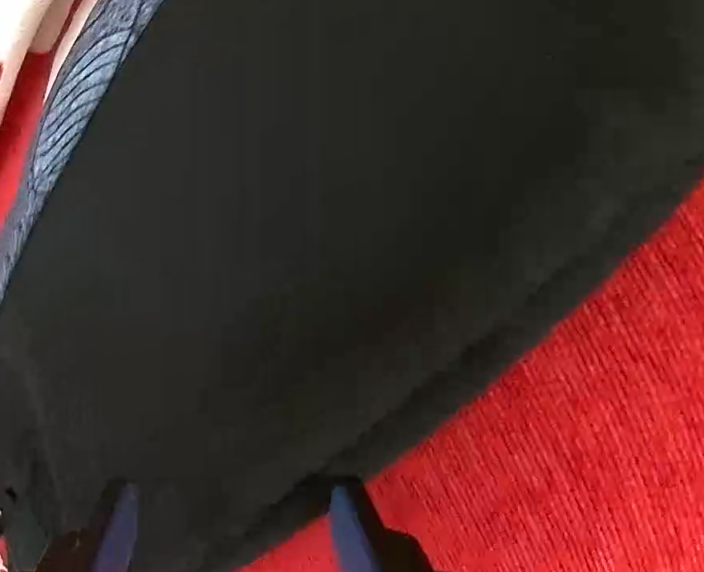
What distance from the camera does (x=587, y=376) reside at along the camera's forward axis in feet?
0.334

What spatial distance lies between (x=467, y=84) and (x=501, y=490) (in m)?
0.095

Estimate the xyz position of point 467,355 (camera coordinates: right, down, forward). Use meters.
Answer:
(0.027, 0.015, 0.112)

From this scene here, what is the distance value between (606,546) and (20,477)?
0.290 meters

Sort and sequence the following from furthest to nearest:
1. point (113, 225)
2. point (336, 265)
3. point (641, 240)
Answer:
point (113, 225) > point (336, 265) > point (641, 240)

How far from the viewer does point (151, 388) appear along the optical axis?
0.535 feet

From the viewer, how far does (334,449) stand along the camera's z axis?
5.02 inches

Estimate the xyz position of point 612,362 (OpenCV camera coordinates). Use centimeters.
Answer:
(6.0, 1.4, 9.9)

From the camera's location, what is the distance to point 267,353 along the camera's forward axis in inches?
5.42

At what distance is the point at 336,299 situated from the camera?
0.413ft

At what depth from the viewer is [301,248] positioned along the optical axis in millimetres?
129

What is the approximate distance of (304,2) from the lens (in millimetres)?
121

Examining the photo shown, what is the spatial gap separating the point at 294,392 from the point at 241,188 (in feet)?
0.195

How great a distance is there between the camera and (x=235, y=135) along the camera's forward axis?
135 millimetres

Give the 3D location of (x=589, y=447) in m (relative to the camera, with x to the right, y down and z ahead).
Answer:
(0.058, 0.034, 0.102)

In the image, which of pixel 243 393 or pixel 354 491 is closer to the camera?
pixel 354 491

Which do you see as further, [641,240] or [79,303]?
[79,303]

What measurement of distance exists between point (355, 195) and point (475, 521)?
8.7 cm

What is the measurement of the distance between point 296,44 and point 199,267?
0.241ft

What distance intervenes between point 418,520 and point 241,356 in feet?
0.231

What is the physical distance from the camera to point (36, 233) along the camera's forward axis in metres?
0.191

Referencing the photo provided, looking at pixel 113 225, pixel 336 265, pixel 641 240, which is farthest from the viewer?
pixel 113 225
